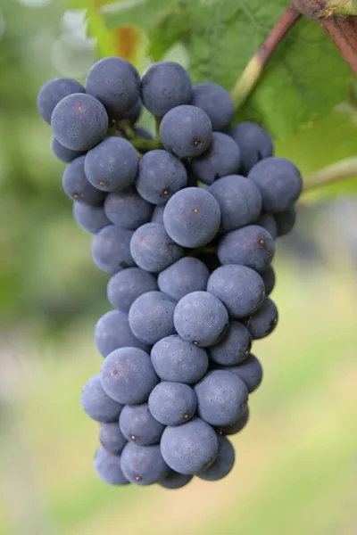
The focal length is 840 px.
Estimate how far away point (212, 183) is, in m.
0.242
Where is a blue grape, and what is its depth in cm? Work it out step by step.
Location: (114, 85)
Opposite edges: (102, 59), (126, 112)
Apparent size = sqrt((126 - 102)^2 + (112 - 59)^2) = 58 px
Actual size: about 1.6 cm
Depth = focal length * actual size / apparent size = 840 * 1.6 / 58 = 23.2 cm
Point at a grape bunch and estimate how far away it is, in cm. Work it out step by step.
Location: (170, 260)
Opposite edges: (155, 64), (187, 481)
Apparent size = sqrt((187 - 155)^2 + (481 - 64)^2) = 418 px
Actual size: about 11.6 cm
Depth = focal length * actual size / apparent size = 840 * 11.6 / 418 = 23.3 cm
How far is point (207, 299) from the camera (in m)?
0.222
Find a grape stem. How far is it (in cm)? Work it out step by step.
Location: (263, 56)
Opposite edges: (235, 106), (294, 7)
Apparent size = sqrt((294 - 235)^2 + (106 - 7)^2) = 115 px
Actual size: about 3.6 cm
Depth = focal length * actual size / apparent size = 840 * 3.6 / 115 = 26.3 cm
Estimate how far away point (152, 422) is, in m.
0.228
